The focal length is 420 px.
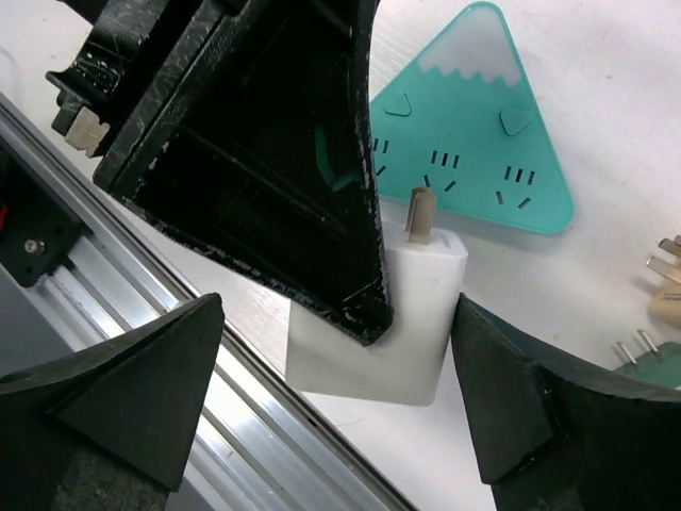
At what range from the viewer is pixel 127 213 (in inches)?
12.81

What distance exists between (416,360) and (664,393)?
0.08 meters

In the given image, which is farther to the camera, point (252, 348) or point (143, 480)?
point (252, 348)

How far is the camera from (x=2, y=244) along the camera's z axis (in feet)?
1.10

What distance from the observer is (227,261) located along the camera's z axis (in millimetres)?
107

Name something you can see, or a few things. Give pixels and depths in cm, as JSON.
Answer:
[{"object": "teal triangular power strip", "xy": [468, 139], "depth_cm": 23.5}]

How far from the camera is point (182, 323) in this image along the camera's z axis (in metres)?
0.12

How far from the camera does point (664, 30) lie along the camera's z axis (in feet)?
0.82

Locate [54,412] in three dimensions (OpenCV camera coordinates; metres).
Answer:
(-0.048, 0.026, 0.067)

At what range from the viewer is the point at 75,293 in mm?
326

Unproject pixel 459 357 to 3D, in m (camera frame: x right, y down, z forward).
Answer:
(0.036, 0.034, 0.138)

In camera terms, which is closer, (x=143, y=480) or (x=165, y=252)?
(x=143, y=480)

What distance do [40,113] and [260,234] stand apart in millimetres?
353

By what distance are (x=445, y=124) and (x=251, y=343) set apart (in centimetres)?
19.2

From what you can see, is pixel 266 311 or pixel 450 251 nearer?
pixel 450 251

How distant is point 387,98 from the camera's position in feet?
0.80

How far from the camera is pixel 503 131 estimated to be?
230 millimetres

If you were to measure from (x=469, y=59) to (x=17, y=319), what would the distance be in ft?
1.27
